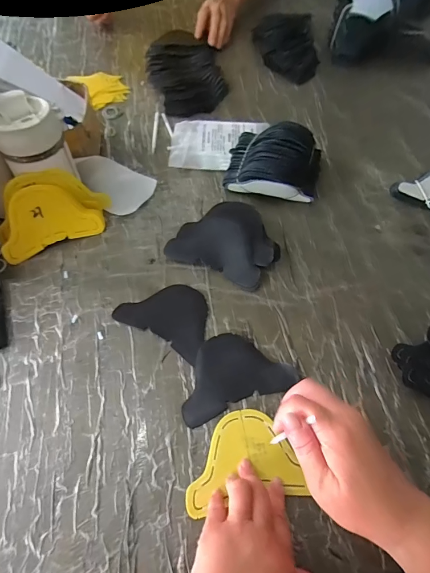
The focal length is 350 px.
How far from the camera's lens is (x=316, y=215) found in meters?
0.55

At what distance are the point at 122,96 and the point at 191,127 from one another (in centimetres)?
18.5

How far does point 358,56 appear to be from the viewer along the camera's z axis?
0.73m

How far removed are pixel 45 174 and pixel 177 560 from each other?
0.47 metres

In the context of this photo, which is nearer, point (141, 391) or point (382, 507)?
point (382, 507)

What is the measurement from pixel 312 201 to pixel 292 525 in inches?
17.15

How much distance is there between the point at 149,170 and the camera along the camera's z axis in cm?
58.8

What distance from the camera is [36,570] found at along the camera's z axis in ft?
1.04

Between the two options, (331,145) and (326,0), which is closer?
(331,145)

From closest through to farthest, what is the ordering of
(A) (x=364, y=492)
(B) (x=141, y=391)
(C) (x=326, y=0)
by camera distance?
(A) (x=364, y=492), (B) (x=141, y=391), (C) (x=326, y=0)

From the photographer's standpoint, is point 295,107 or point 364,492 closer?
point 364,492

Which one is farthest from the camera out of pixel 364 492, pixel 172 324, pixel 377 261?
pixel 377 261

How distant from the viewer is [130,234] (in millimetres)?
524

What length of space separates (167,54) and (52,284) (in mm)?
547

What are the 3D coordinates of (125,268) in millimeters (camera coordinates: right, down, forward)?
(-127, -25, 492)

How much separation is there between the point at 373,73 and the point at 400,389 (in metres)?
0.66

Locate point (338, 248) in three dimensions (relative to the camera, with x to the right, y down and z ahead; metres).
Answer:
(0.180, -0.056, 0.510)

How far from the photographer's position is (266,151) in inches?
19.41

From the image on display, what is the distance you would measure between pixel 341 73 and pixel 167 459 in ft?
2.56

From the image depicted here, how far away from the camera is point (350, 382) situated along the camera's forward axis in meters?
0.41

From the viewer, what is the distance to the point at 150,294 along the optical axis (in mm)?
473

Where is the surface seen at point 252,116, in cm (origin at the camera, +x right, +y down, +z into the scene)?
(7.2, -32.3, 66.8)

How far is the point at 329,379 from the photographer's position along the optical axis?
415mm
